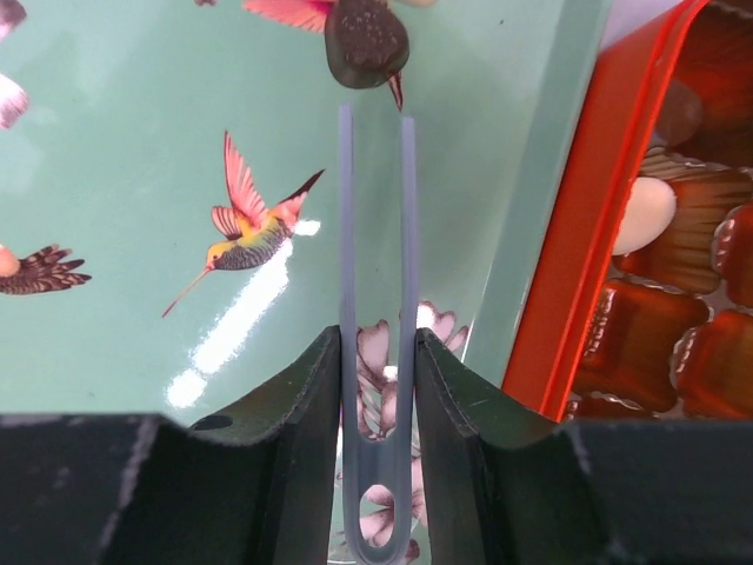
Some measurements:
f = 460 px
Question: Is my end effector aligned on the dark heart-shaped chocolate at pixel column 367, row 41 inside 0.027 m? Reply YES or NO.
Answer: NO

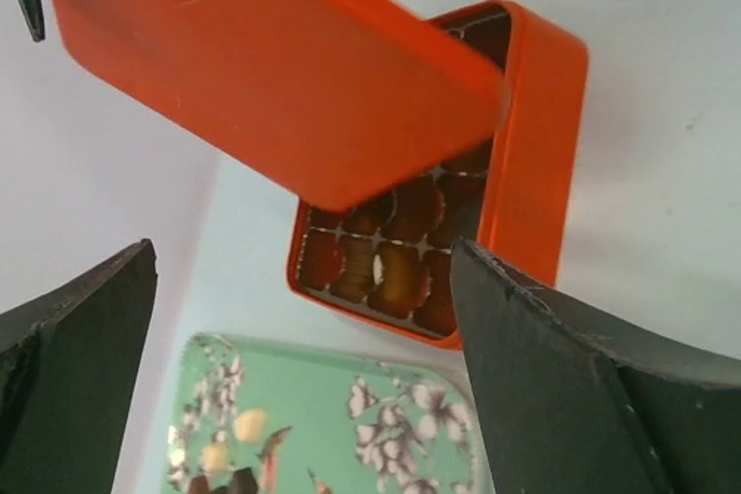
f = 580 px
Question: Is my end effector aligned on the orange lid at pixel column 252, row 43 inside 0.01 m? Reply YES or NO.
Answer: NO

